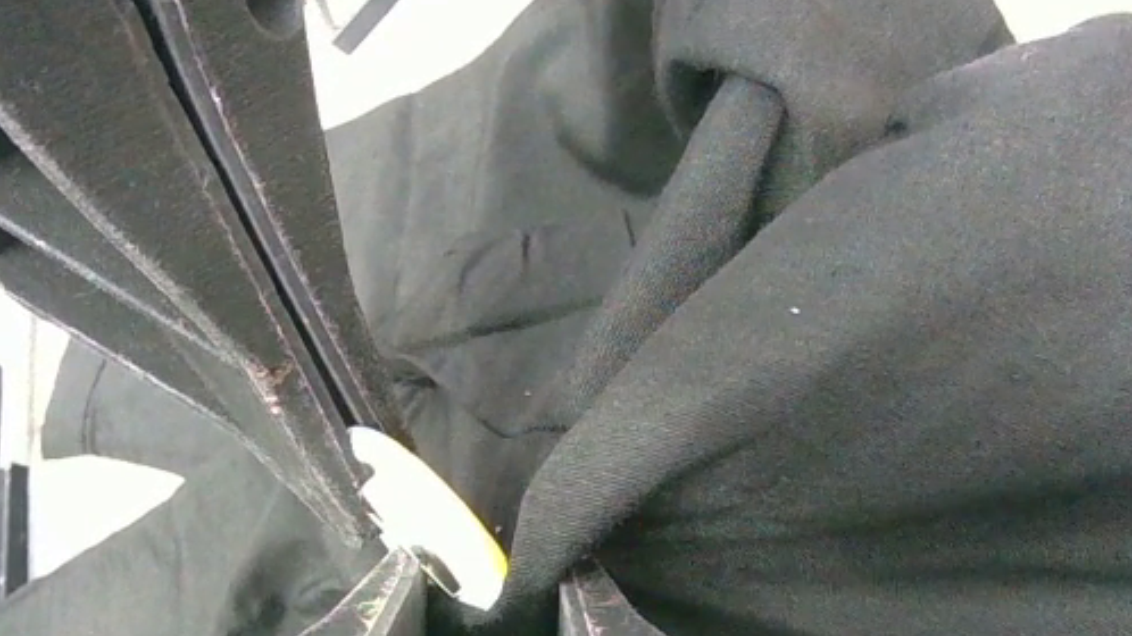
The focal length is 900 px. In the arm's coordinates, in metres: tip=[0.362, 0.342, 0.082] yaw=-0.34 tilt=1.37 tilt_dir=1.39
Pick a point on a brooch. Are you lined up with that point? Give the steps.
Brooch: pixel (419, 505)
Going straight down, the gripper lands at: (657, 629)
Gap right in the image: about 0.006 m (measured parallel to the ground, though from here the point appears left of the landing spot)
Gap up in the image: about 0.002 m
Image right, in the arm's axes = (cos(yaw), sin(yaw)) = (cos(-0.34), sin(-0.34)) = (0.943, -0.333)
Image up, in the arm's axes = (-sin(yaw), cos(yaw)) = (0.333, 0.943)
Move = gap right * image right + gap up * image up = 0.006 * (0.943, -0.333) + 0.002 * (0.333, 0.943) = (0.006, 0.000) m
Goal = tip + move = (0.362, 0.342) + (0.006, 0.000) = (0.368, 0.342) m
Distance to move = sqrt(0.006^2 + 0.000^2) = 0.006 m
Lined up (within 0.02 m)? 0.006 < 0.02, so yes
